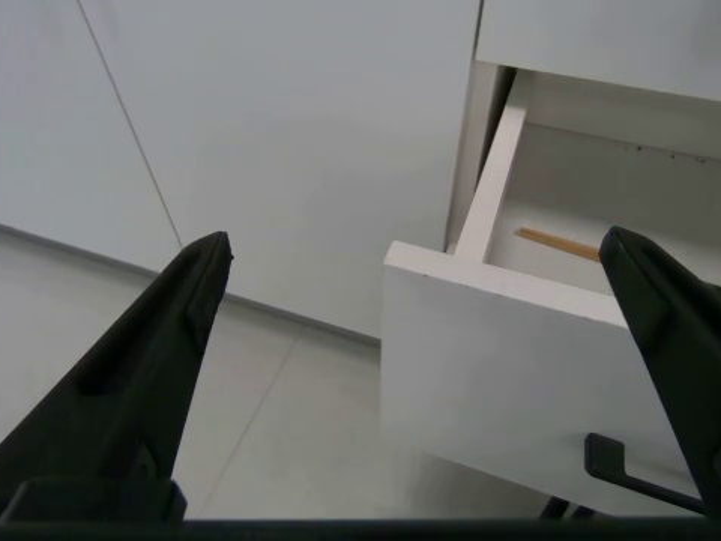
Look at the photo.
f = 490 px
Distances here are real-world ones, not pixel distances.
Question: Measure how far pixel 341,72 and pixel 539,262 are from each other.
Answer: ~25.1 centimetres

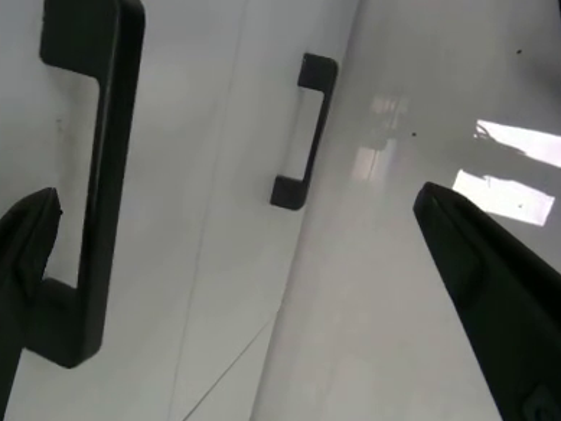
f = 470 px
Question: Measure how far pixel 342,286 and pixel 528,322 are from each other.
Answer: ~42.6 centimetres

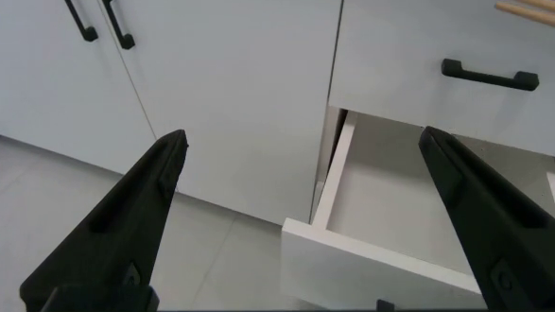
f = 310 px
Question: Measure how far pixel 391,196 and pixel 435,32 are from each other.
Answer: ~29.7 centimetres

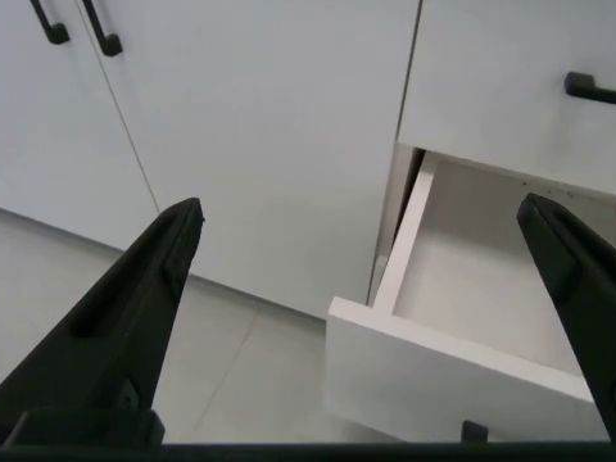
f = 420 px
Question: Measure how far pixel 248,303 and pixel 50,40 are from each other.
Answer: ~54.7 centimetres

